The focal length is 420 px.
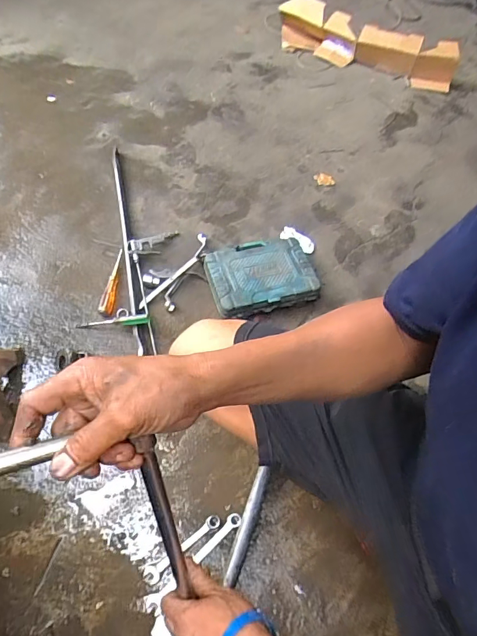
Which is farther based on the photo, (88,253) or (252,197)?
(252,197)

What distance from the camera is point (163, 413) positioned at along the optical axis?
0.299 m

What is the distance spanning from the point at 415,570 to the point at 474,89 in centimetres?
170.9

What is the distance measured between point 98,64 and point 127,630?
1.629m

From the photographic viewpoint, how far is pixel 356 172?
1.248 m

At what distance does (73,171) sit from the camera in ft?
3.804

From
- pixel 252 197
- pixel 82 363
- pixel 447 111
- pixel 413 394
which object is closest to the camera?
pixel 82 363

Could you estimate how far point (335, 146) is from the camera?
1312 millimetres

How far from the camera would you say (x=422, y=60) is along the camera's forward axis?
152.1 centimetres

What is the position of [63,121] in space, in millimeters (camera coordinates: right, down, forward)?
(-537, -601, 1277)

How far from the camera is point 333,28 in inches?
62.61

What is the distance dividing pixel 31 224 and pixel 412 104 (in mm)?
1298

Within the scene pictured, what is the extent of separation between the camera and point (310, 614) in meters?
0.669

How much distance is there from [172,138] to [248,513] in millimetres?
1067

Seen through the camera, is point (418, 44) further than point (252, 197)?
Yes

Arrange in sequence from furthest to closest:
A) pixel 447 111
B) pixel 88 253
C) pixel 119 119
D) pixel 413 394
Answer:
pixel 447 111 > pixel 119 119 > pixel 88 253 > pixel 413 394

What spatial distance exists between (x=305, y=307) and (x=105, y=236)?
1.726 feet

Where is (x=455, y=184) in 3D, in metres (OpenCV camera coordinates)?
(0.648, -0.398, 1.244)

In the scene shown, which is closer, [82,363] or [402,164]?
[82,363]

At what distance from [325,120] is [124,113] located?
2.167 feet

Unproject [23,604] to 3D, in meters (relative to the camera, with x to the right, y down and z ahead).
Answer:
(-0.336, 0.448, 0.652)

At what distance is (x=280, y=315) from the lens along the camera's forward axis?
0.950 meters

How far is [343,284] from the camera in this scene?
100.7 cm
